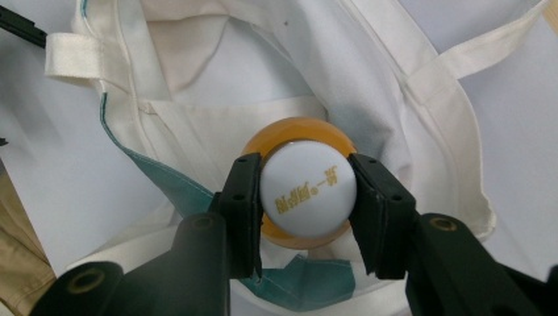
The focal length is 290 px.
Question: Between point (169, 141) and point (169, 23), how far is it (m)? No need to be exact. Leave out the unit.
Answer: 0.10

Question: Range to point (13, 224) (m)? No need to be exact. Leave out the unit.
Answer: 0.33

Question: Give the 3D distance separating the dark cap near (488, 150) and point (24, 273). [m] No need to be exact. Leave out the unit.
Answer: Dark cap not found

